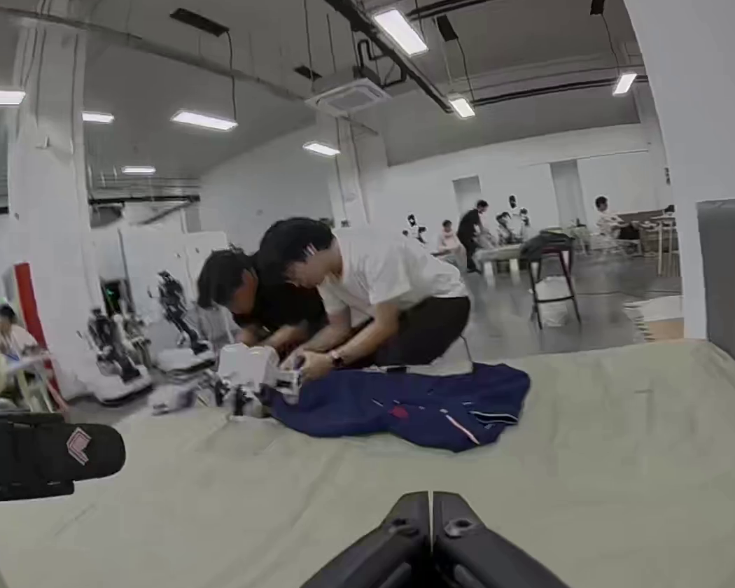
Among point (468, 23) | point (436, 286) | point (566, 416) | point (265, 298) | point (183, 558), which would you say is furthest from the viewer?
point (468, 23)

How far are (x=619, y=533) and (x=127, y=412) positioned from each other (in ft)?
12.55

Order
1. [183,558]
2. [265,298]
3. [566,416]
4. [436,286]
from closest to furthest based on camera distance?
[183,558] → [566,416] → [436,286] → [265,298]

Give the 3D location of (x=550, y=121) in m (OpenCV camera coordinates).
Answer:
(3.772, -3.796, 7.437)

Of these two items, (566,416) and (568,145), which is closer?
(566,416)

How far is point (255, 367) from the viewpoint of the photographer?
1101mm

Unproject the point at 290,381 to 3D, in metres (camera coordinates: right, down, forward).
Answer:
(-0.244, 0.268, 1.220)

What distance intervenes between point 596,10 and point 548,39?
1.34 meters

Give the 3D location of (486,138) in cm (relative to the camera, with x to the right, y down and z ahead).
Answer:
(248.0, -343.0, 803.3)

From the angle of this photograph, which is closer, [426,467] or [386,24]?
[426,467]

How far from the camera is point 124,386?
11.270 feet

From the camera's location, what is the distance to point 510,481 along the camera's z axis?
52.4 centimetres

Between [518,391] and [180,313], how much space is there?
4274mm

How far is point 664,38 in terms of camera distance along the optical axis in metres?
0.84

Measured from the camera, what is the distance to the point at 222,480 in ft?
2.37

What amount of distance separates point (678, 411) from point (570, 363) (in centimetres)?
38.5

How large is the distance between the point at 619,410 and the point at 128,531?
37.59 inches

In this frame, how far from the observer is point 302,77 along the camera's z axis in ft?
27.14

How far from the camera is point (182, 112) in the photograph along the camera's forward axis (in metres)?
5.27

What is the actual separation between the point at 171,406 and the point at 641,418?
1398 mm

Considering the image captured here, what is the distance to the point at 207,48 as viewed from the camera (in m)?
6.20

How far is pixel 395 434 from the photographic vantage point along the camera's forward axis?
76.9 centimetres

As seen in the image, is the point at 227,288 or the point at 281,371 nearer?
the point at 281,371
